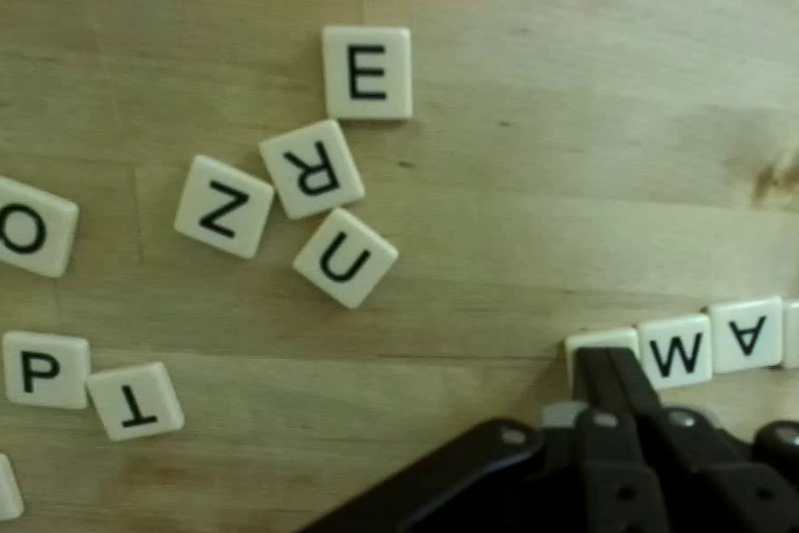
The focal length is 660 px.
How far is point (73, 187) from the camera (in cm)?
15.1
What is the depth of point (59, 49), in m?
0.141
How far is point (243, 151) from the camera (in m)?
0.151
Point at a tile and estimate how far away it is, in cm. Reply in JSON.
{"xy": [347, 257], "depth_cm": 15.6}
